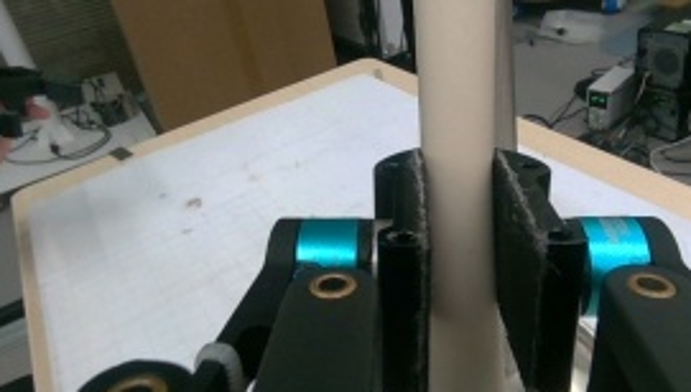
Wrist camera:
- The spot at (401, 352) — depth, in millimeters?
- Approx. 78mm.
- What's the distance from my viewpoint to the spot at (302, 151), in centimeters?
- Approx. 71.1cm.
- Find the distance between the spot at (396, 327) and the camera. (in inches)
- Approx. 3.0in.
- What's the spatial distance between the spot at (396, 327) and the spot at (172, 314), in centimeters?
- Approx. 46.1cm.
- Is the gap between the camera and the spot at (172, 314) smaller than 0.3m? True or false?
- False.
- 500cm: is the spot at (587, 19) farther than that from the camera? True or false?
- False.
